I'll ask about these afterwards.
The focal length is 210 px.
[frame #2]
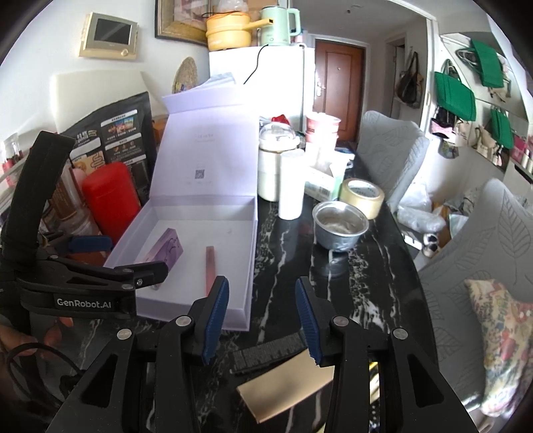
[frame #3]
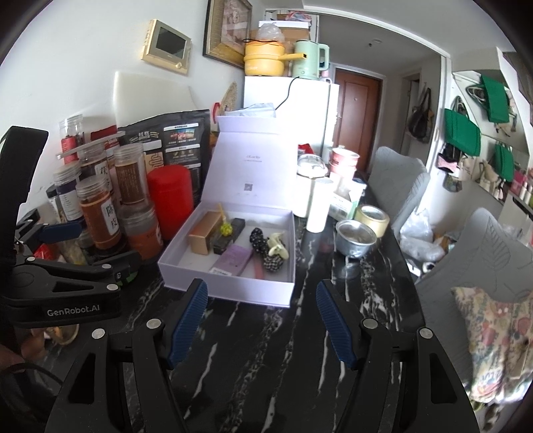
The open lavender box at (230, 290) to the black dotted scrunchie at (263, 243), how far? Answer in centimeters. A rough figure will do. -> 12 cm.
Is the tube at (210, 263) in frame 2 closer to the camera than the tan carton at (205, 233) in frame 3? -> Yes.
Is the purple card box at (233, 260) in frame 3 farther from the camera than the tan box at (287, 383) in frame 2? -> Yes.
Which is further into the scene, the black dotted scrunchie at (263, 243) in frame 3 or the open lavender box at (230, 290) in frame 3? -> The black dotted scrunchie.
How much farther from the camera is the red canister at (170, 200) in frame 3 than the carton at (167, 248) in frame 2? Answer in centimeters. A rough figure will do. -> 9 cm.
